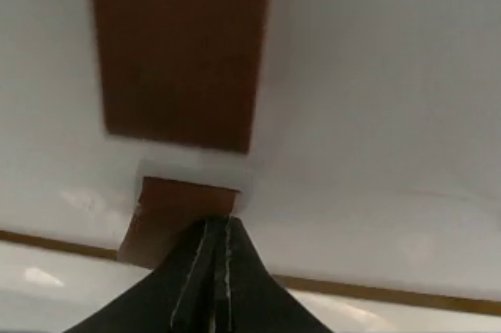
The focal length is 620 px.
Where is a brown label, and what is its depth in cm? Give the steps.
Location: (180, 21)
Edges: (93, 10), (264, 34)
Size in the image = √((264 − 93)² + (34 − 10)²) = 173 px
Physical size ≈ 2.2 cm
Distance = focal length × physical size / size in the image = 620 × 2.2 / 173 = 7.9 cm
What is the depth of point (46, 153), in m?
0.128
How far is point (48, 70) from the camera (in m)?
0.097
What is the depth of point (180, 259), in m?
0.113
